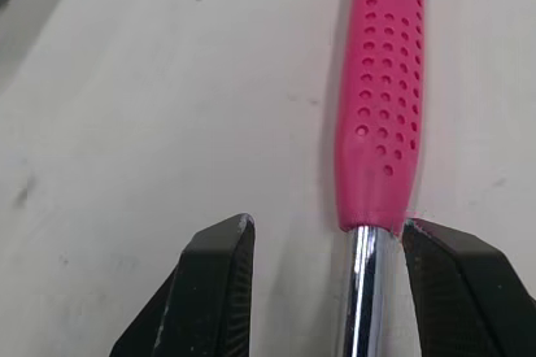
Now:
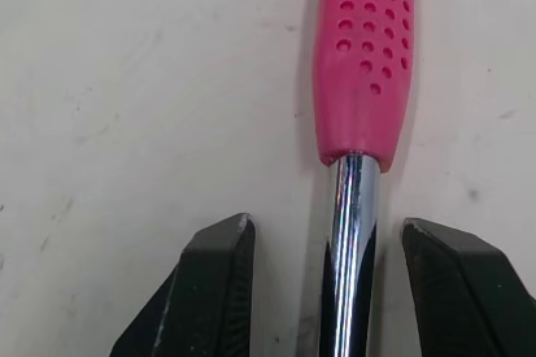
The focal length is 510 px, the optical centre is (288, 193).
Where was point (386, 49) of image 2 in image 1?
[398, 134]
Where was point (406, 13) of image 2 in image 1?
[416, 99]
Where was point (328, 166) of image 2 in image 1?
[346, 232]
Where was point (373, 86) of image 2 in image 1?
[386, 167]
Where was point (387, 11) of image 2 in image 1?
[399, 99]
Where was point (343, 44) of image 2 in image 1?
[361, 129]
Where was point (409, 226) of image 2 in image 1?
on the gripper
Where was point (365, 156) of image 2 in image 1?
[377, 227]
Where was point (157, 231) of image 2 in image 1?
hidden
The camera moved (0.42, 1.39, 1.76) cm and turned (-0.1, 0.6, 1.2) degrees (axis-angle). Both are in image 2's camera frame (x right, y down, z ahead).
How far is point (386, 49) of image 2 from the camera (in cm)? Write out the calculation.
Match in image 1: (398, 134)
Lens distortion: small
With the camera's turn undone = (398, 134) rotated by (0.1, -0.6, -1.2) degrees = (391, 131)
Shift in y = 131 - 49 = 82 px
Pixels from centre = 131 - 193 = -62 px
Depth = (focal length × move down - pixels from centre × move ahead) / shift = (510 × 1.39 - (-62) × 1.76) / 82 = (708.9 - (-109.12)) / 82 = 818.02 / 82 = 10.0 cm
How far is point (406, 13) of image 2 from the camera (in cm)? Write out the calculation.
Match in image 1: (416, 99)
Lens distortion: small
With the camera's turn undone = (416, 99) rotated by (0.1, -0.6, -1.2) degrees = (408, 96)
Shift in y = 96 - 13 = 83 px
Pixels from centre = 96 - 193 = -97 px
Depth = (focal length × move down - pixels from centre × move ahead) / shift = (510 × 1.39 - (-97) × 1.76) / 83 = (708.9 - (-170.72)) / 83 = 879.62 / 83 = 10.6 cm
